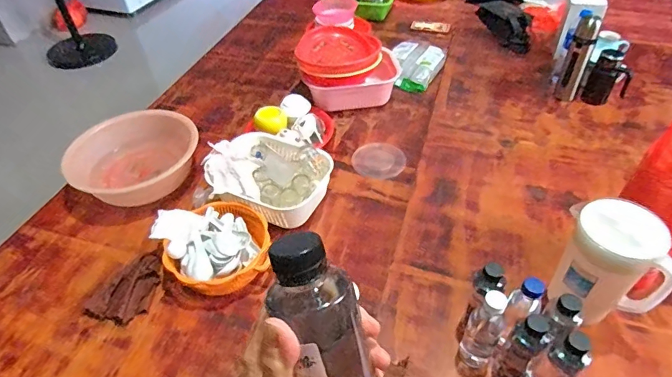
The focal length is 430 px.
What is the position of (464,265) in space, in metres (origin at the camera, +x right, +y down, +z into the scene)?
(0.270, 0.162, 0.909)

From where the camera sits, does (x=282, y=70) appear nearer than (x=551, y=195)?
No

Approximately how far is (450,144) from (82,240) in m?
0.97

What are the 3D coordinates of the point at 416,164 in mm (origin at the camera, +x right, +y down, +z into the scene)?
(214, -64, 1156)

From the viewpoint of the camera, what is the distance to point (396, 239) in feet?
3.22

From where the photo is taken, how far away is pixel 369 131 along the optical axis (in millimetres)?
1286

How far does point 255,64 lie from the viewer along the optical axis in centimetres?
159.2

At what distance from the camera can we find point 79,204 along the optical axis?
111.0cm

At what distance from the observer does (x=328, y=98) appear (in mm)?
1327

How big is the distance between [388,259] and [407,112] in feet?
1.89

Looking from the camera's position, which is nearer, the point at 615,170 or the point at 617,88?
the point at 615,170

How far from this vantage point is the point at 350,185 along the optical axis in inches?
44.19

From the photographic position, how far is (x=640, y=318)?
78.4 centimetres

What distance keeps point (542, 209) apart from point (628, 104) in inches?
21.41

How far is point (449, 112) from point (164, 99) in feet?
3.08

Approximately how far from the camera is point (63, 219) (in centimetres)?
108.0

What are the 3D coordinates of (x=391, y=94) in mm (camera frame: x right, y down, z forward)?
(180, -304, 1395)

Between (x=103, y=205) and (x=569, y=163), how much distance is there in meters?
1.21

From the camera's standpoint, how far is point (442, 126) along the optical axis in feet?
4.16

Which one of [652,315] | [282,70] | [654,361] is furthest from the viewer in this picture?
[282,70]

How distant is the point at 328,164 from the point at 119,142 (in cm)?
60.2

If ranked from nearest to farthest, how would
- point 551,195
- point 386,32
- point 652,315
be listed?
point 652,315 → point 551,195 → point 386,32
